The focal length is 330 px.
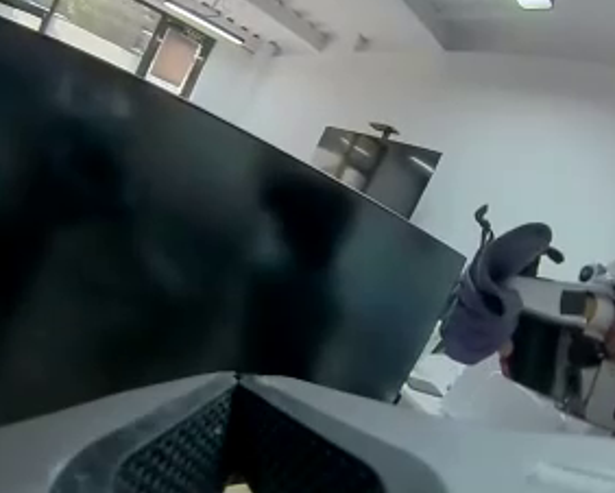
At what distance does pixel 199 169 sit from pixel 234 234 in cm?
5.5

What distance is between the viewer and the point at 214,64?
177.50 inches

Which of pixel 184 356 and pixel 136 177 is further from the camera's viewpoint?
pixel 184 356

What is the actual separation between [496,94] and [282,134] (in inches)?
92.70

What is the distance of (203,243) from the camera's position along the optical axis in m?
0.217

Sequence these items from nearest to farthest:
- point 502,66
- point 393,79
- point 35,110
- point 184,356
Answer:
point 35,110 < point 184,356 < point 502,66 < point 393,79

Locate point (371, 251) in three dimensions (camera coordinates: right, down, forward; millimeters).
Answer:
(63, 6, 331)

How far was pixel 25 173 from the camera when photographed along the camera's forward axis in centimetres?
13.3

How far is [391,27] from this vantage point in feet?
9.369

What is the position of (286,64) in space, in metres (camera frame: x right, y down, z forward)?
(-0.204, -2.508, 4.178)

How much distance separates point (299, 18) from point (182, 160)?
4.143 m

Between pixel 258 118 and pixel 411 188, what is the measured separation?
115.76 inches

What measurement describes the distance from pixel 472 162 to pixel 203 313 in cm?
246.9

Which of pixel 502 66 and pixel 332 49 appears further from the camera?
pixel 332 49

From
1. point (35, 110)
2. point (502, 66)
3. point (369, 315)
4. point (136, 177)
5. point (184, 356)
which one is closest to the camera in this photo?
point (35, 110)

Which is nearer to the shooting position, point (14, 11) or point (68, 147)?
point (68, 147)

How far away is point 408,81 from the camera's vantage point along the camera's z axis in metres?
2.774

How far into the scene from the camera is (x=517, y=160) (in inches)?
80.73

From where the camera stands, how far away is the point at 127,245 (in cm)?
18.4

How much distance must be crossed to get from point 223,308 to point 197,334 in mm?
29

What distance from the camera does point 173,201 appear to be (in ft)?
0.634

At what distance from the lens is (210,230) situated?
216 millimetres

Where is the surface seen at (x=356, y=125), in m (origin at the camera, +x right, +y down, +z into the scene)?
(0.497, -1.145, 3.083)
